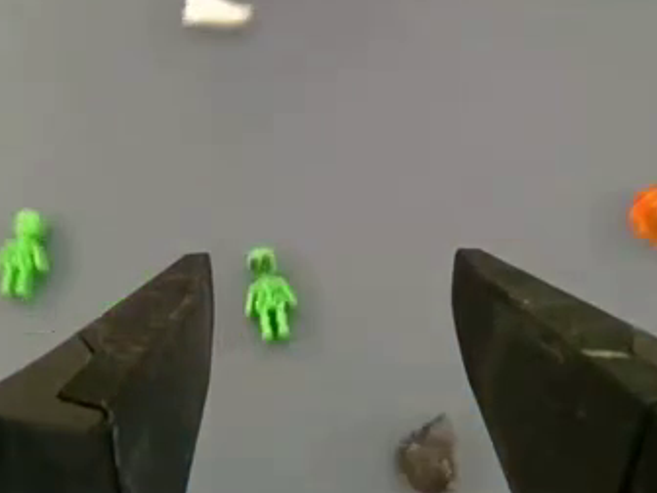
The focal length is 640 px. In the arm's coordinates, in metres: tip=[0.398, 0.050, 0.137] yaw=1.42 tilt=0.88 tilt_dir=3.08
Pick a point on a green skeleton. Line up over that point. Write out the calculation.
Green skeleton: at (270, 298)
Where the gripper would land: (339, 418)
Gap right in the image ~ -0.025 m
Gap up in the image ~ 0.042 m
Image right, in the arm's axes = (cos(yaw), sin(yaw)) = (cos(1.42), sin(1.42)) = (0.150, 0.989)
Image up, in the arm's axes = (-sin(yaw), cos(yaw)) = (-0.989, 0.150)
Move = gap right * image right + gap up * image up = -0.025 * (0.150, 0.989) + 0.042 * (-0.989, 0.150) = (-0.045, -0.018) m
New position = tip + move = (0.398, 0.050) + (-0.045, -0.018) = (0.353, 0.032) m
Distance to move = sqrt((-0.045)**2 + (-0.018)**2) = 0.048 m
Lined up already (within 0.02 m)? 0.048 >= 0.02, so no
